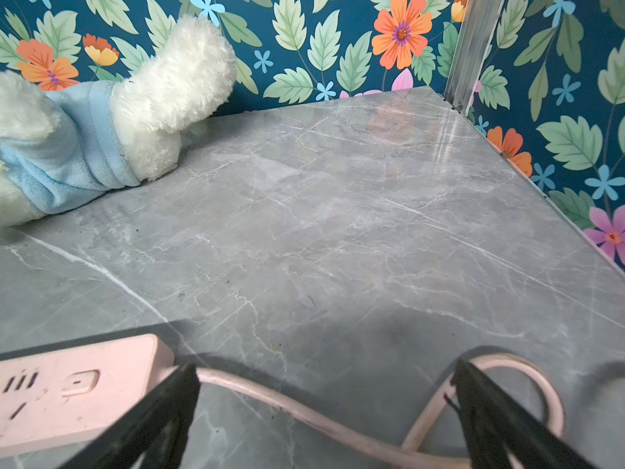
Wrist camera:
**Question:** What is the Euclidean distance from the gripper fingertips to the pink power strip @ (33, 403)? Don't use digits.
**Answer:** Sixteen centimetres

